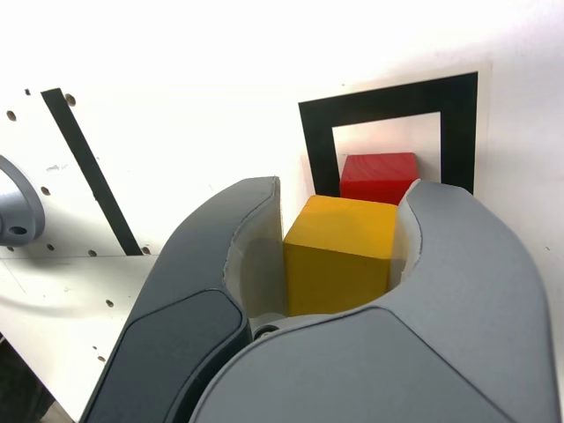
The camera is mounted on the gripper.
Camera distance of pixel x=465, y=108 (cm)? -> Estimated at 18.7 centimeters.
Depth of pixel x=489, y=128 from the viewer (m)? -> It's about 0.189 meters away.
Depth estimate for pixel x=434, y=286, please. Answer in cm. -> I'd estimate 6.6 centimeters.
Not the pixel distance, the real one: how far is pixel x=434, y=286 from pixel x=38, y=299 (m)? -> About 0.466 meters, straight-line.
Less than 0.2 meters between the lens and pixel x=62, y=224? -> no
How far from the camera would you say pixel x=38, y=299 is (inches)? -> Depth: 15.7 inches.
